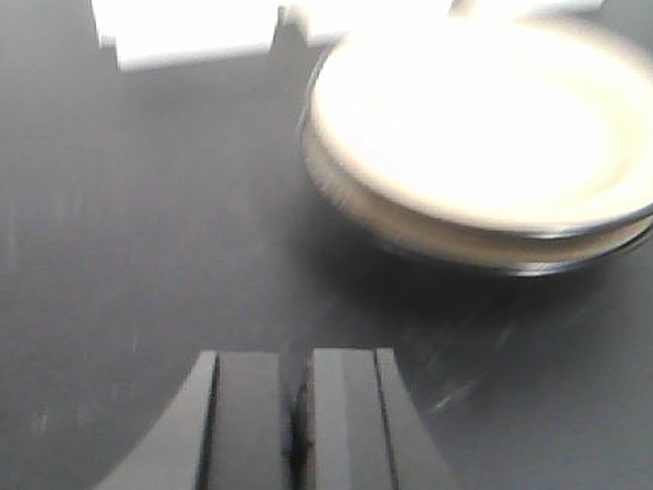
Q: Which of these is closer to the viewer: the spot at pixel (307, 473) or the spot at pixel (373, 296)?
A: The spot at pixel (307, 473).
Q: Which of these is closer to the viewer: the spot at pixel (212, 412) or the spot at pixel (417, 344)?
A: The spot at pixel (212, 412).
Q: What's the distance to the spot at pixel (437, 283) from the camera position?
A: 45.3cm.
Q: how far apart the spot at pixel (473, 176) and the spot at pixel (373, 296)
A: 9.8cm.
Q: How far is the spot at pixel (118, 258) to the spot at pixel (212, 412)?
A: 37.4cm.
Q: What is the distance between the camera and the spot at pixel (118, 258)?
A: 46.0cm.
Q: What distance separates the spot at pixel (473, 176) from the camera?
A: 46.5cm.
